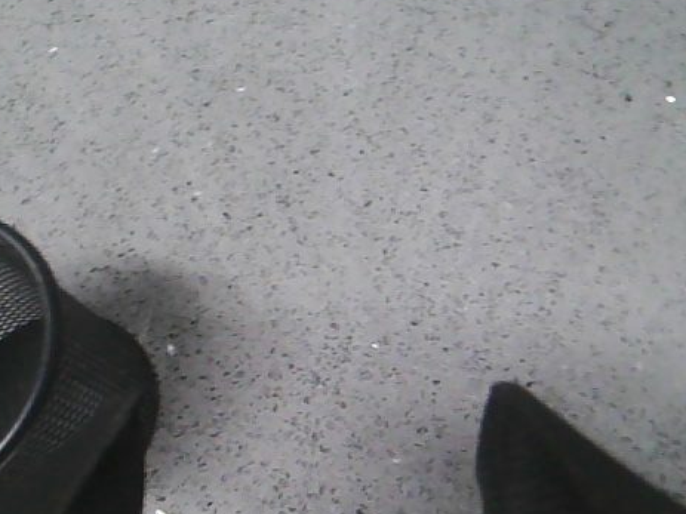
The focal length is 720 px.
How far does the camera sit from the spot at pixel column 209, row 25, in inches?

That's 14.1 inches.

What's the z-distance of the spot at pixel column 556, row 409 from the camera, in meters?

Close to 0.274 meters.

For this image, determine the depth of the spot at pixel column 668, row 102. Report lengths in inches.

Looks like 12.7 inches.

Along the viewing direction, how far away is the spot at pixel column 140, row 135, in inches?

Roughly 13.2 inches.

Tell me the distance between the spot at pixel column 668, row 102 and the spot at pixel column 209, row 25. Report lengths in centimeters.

Straight line: 21.6 centimeters.

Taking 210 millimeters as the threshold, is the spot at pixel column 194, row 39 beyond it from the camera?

yes

